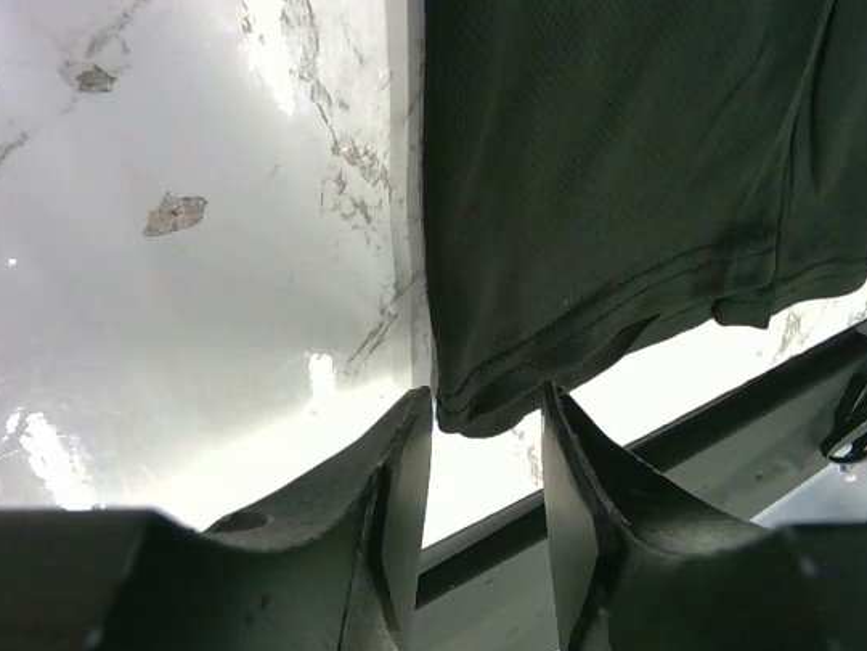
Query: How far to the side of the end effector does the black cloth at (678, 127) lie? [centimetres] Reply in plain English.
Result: Relative to the jaws, the side-to-side position of the black cloth at (678, 127) is 5.0 centimetres to the right.
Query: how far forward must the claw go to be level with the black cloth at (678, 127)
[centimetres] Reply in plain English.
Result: Measured along the approach axis, the fingertips are short of the black cloth at (678, 127) by 6.0 centimetres.
